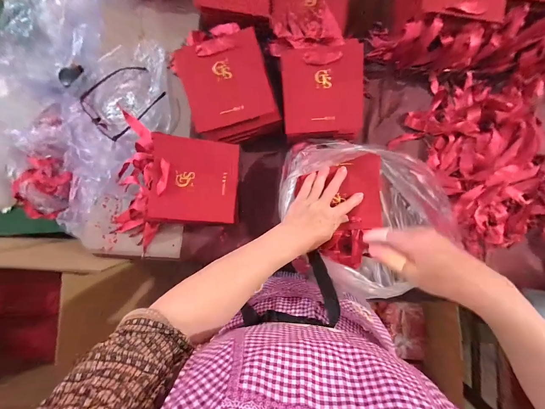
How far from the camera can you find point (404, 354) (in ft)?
3.348

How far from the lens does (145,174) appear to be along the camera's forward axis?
0.431m

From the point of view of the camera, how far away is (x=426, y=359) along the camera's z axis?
99.0 centimetres

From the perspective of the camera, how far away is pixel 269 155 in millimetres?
531

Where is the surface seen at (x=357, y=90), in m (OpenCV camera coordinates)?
(0.148, -0.198, 0.443)

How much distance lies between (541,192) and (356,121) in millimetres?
412

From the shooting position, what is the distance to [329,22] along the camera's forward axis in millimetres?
472

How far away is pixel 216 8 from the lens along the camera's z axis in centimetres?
48.8

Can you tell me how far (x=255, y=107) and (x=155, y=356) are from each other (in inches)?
15.06

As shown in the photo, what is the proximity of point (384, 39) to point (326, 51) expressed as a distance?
0.181 meters

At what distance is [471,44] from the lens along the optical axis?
1.489 feet

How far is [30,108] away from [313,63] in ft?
2.619

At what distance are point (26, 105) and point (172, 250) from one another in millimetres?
627

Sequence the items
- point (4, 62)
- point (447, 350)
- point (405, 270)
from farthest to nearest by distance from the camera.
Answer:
1. point (447, 350)
2. point (4, 62)
3. point (405, 270)

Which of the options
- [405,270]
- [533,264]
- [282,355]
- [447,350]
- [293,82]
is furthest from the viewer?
[447,350]

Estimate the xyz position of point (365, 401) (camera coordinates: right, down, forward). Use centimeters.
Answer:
(6.7, 14.2, 18.4)

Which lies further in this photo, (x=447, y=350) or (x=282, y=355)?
(x=447, y=350)

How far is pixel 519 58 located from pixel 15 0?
1157 mm

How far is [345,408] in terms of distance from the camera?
0.181 metres

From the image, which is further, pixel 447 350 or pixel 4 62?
pixel 447 350

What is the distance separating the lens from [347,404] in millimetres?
184

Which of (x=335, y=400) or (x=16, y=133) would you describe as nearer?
(x=335, y=400)

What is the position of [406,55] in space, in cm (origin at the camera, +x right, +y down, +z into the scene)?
(26.0, -28.9, 49.5)
